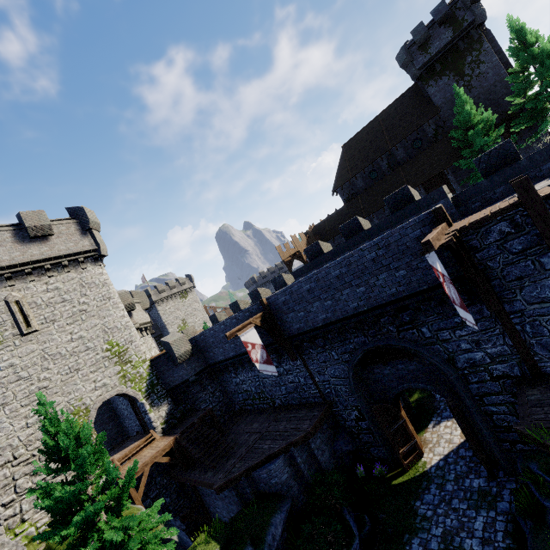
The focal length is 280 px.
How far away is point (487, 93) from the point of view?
28312 millimetres

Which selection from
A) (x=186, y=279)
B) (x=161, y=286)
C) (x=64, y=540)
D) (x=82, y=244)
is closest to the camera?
(x=64, y=540)

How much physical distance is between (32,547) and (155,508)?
731cm

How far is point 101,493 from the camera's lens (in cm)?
1006

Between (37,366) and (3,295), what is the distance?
190 inches

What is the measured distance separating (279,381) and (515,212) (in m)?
14.9

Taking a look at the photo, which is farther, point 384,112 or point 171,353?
point 384,112

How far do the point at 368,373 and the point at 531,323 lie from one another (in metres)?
7.68

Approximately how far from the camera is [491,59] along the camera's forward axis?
2748 centimetres

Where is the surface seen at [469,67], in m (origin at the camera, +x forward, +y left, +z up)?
(28.58, -20.23, 21.57)

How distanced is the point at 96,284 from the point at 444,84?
39631 millimetres

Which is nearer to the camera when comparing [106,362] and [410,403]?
[410,403]

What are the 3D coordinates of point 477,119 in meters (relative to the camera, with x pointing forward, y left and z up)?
(24.70, -18.18, 14.01)

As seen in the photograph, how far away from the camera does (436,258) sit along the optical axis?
8250 mm

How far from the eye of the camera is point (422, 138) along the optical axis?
32.7m

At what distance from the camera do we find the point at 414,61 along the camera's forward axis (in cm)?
3064

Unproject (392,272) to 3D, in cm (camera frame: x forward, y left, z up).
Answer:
(1125, -480, 9)

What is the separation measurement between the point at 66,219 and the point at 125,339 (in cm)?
993

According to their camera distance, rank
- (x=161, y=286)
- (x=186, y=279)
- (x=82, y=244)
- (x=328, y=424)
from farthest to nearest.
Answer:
(x=186, y=279)
(x=161, y=286)
(x=82, y=244)
(x=328, y=424)

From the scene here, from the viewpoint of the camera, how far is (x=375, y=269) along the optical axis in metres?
11.6

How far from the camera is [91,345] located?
61.0 ft

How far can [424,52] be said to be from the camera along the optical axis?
2995 cm

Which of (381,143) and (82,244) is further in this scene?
(381,143)
